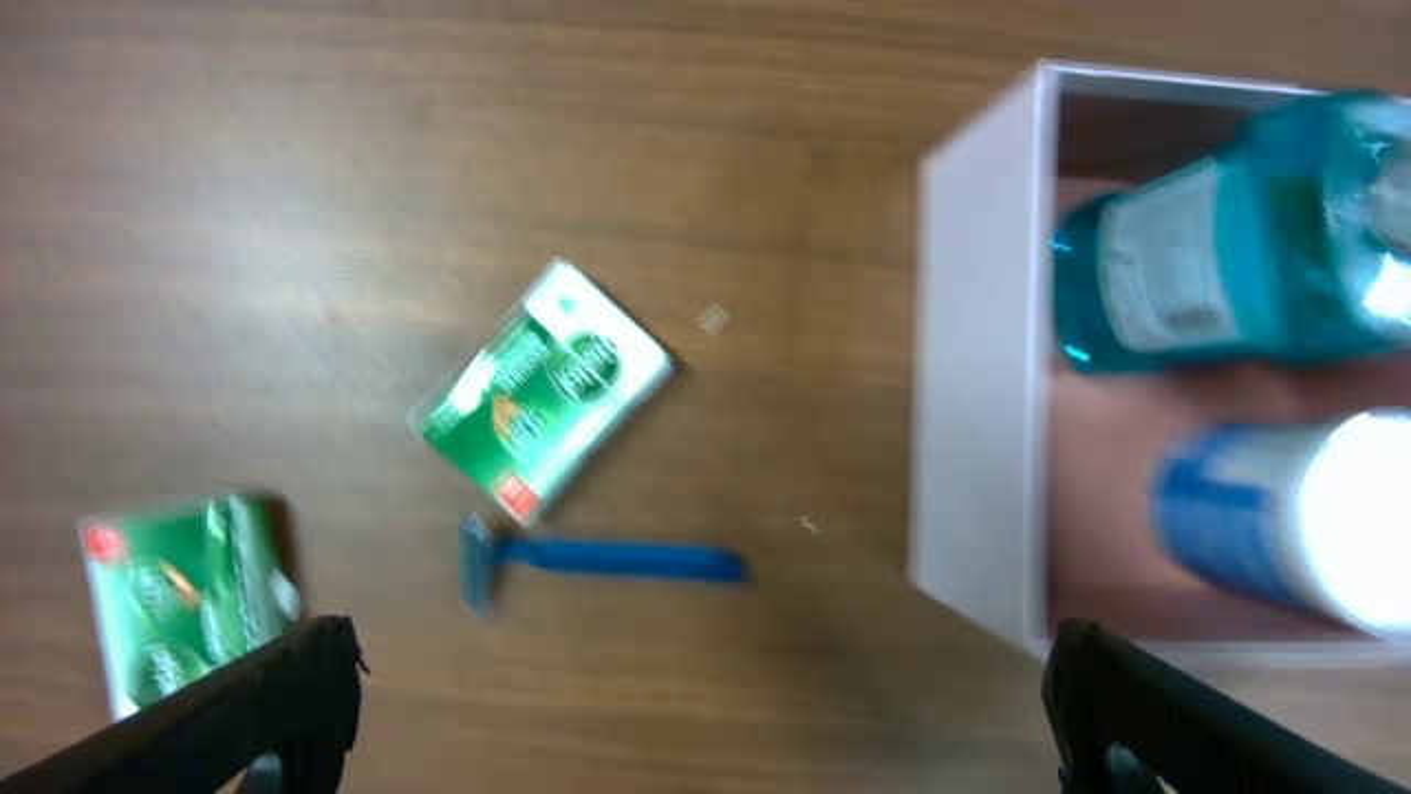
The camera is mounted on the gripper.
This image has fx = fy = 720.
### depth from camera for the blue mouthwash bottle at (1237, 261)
~22.1 cm.

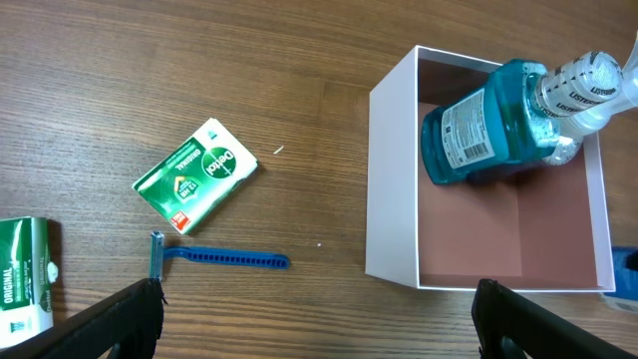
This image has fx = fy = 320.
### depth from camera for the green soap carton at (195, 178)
~26.3 cm.

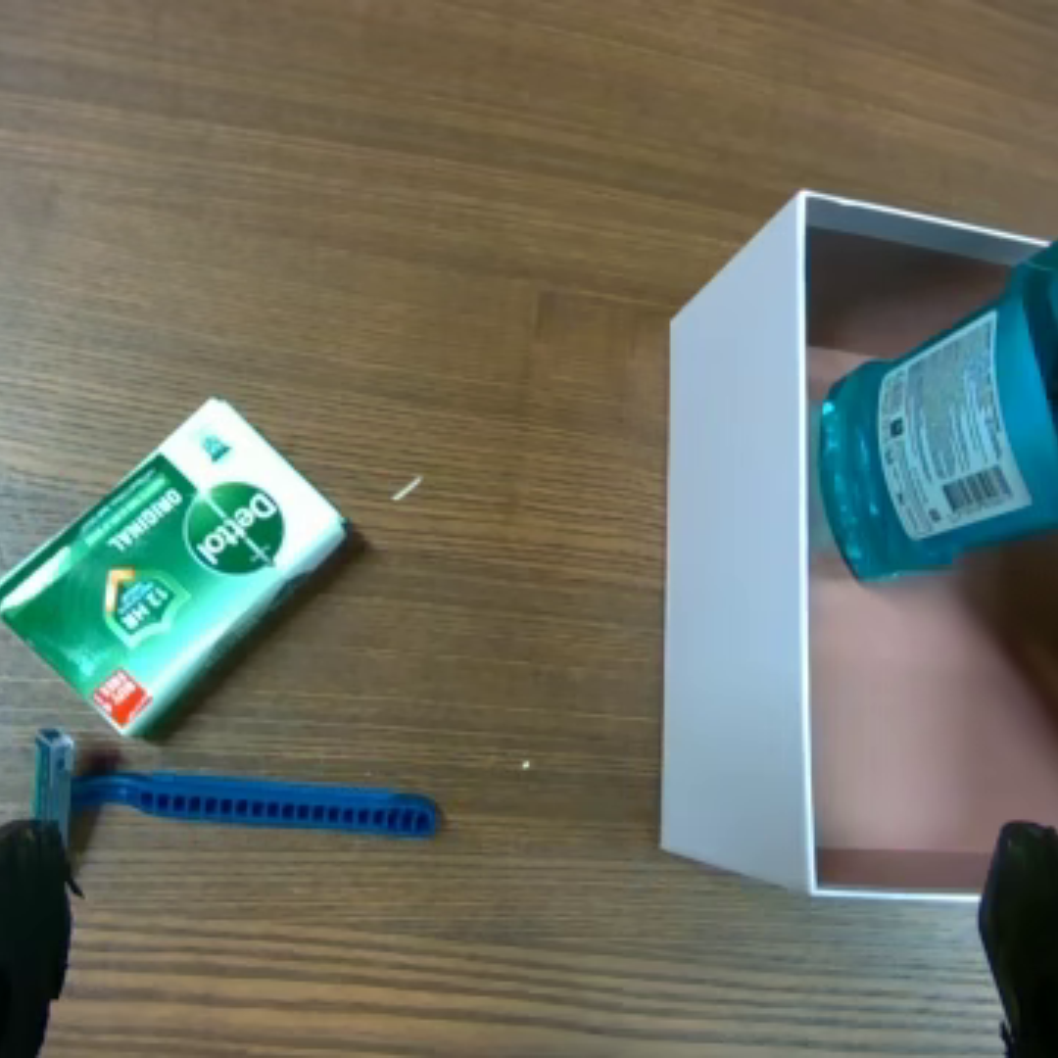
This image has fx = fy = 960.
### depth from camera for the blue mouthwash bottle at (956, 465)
~28.3 cm.

